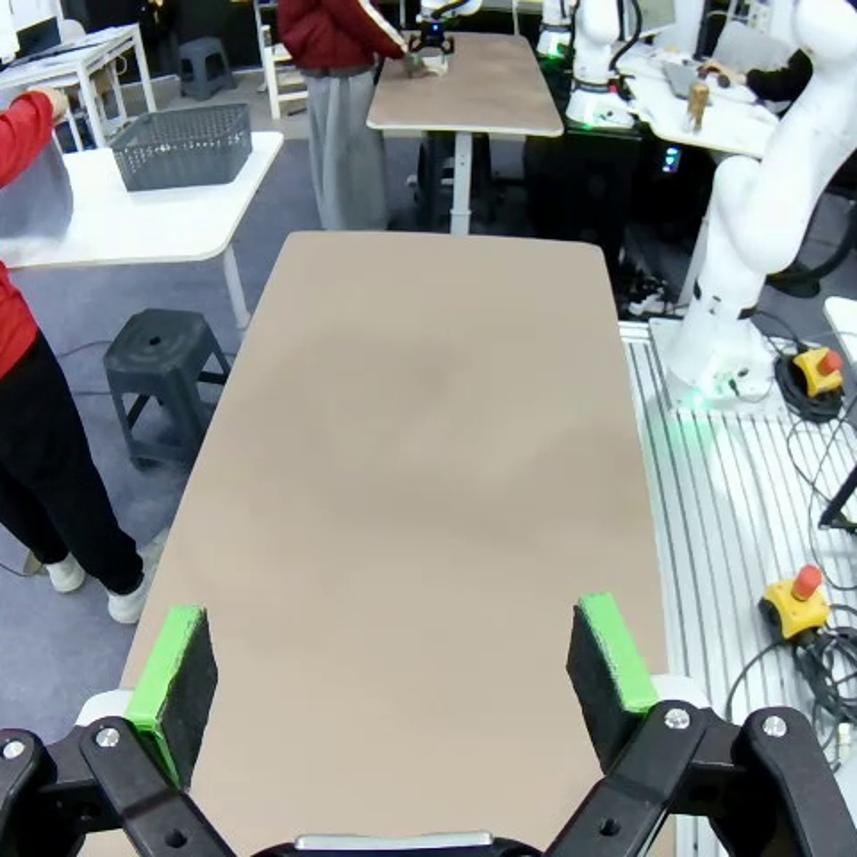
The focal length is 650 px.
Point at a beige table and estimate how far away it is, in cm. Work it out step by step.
Location: (411, 449)
Opposite edges: (166, 546), (651, 532)
Size in the image = √((651 - 166)² + (546 - 532)²) = 485 px
Actual size ≈ 59.7 cm
Distance from the camera = focal length · actual size / size in the image = 650 · 59.7 / 485 = 80.0 cm
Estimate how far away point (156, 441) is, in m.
1.996
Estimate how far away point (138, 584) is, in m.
1.616
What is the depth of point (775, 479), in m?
0.960
